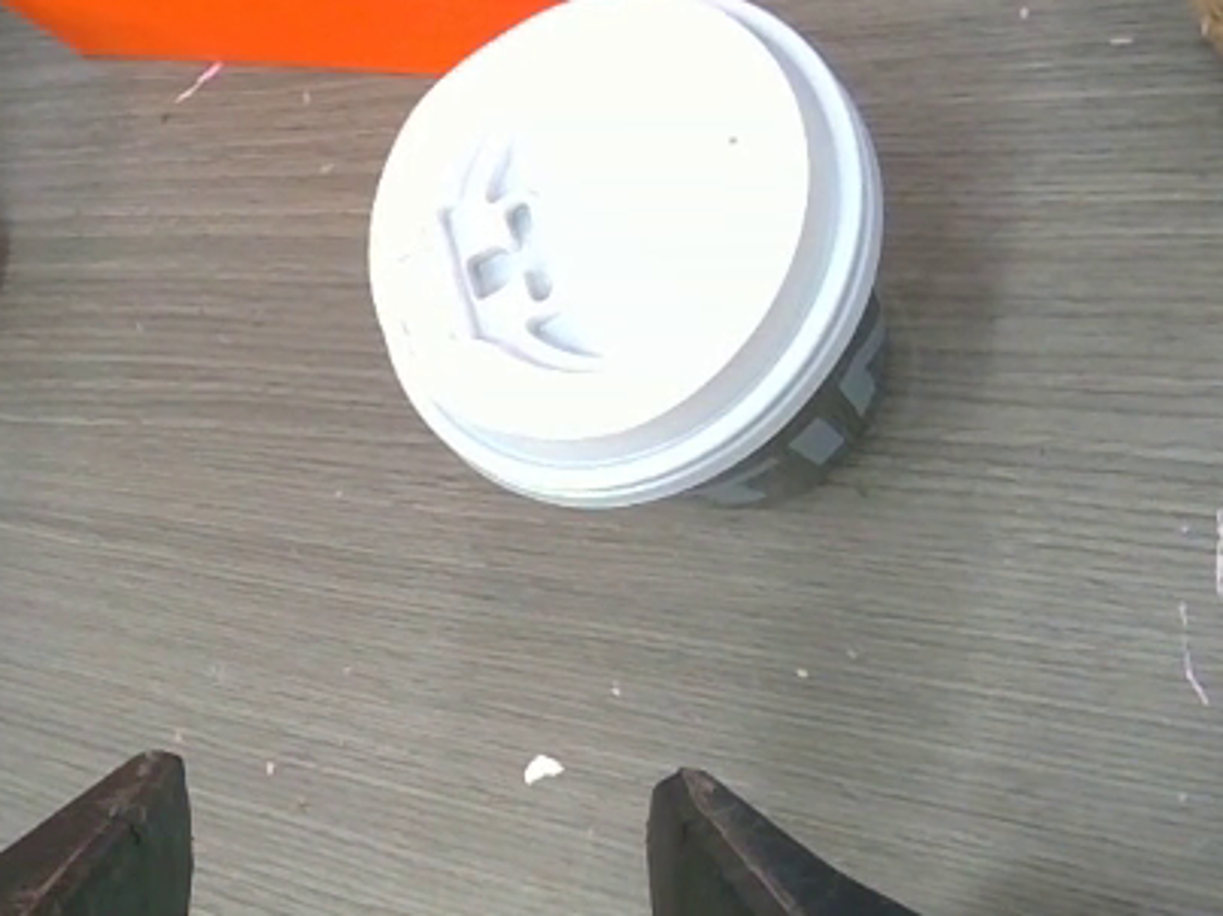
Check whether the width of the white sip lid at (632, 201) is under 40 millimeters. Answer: No.
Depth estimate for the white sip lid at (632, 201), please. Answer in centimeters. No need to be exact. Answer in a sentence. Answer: The camera is separated from the white sip lid at (632, 201) by 22 centimeters.
